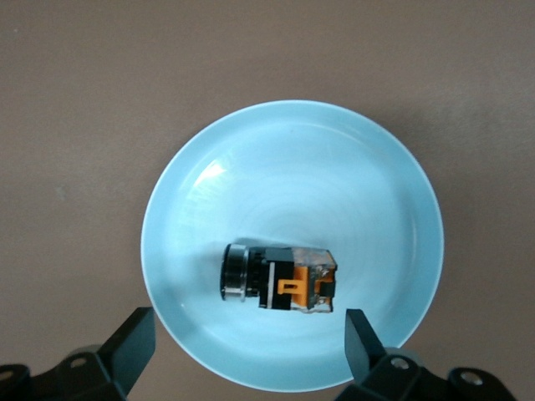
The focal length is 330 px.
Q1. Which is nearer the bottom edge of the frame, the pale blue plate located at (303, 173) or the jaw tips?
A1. the jaw tips

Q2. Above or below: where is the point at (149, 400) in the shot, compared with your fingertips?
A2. below

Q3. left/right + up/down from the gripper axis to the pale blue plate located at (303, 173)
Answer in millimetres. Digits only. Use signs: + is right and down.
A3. (31, -78)

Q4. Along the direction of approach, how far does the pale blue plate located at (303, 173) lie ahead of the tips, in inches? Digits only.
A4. 1.8

